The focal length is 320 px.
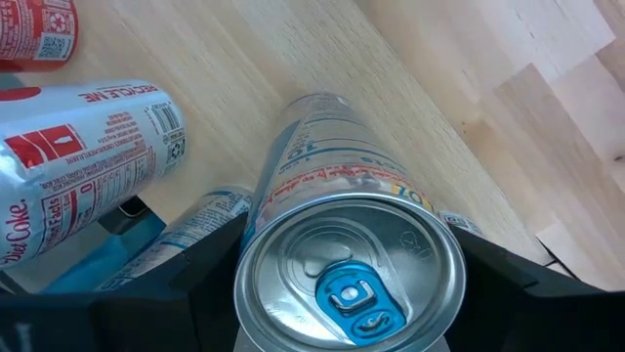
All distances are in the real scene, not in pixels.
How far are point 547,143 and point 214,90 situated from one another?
23.6 centimetres

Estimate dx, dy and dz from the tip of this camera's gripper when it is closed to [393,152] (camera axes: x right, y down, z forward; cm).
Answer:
(4.3, -3.4, 9.0)

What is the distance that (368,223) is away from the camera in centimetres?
7.0

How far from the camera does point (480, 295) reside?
0.230ft

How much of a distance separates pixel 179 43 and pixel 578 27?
253 millimetres

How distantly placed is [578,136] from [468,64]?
0.095 metres

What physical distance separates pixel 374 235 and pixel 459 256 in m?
0.019

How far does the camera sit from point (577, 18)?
19.9cm

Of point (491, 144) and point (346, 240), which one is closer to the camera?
point (346, 240)

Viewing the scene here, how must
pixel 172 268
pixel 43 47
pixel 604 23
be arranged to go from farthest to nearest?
pixel 604 23
pixel 43 47
pixel 172 268

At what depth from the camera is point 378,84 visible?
187mm

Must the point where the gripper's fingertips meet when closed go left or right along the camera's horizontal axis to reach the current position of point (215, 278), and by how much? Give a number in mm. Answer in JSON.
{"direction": "left", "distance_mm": 31}

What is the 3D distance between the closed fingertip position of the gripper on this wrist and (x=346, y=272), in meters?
0.041

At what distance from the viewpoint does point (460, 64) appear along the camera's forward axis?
217mm

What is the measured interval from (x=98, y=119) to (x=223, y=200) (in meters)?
0.084

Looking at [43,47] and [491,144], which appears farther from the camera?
[491,144]

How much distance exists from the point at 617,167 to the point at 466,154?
0.130 m

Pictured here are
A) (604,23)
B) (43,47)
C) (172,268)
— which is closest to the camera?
(172,268)

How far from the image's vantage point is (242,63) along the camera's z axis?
0.632 feet

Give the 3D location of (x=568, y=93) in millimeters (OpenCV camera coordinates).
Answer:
(178, -57, 214)

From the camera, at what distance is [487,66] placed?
0.215m

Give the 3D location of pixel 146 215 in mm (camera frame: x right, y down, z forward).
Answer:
(-125, 30, 244)

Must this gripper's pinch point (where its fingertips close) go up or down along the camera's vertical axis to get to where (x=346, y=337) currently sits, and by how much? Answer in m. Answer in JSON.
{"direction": "down", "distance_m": 0.020}

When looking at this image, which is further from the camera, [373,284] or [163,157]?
[163,157]

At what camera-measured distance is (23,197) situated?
10.5 cm

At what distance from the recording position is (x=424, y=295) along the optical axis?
74 millimetres

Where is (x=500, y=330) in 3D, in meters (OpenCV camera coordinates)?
(0.039, 0.031, 0.064)
